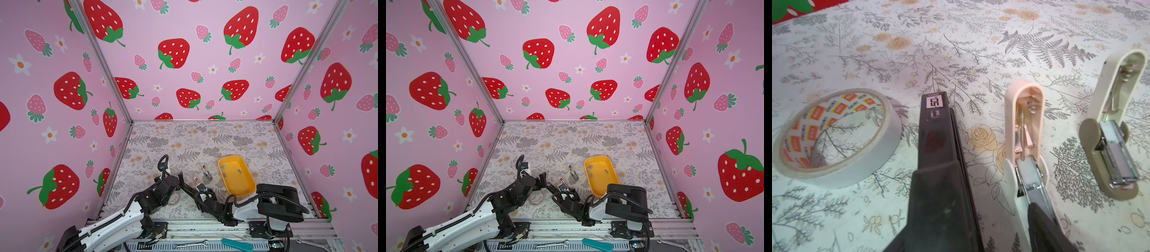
Query: How far forward must the end effector still travel before its fingertips come level with the beige stapler seen at <1114, 136>? Report lengths in metres. Round it.
Result: 0.05 meters.
Query: Distance from the jaw tips to the pink stapler seen at <1024, 118> along the approach axis? Report lengths in metres. Round it.
Result: 0.03 meters.
Query: In the wrist view, how should the gripper be shifted to sit in line with the tape seen at <836, 136>? Report lengths in metres. Round it.
Result: 0.15 meters to the left, then 0.01 meters up.
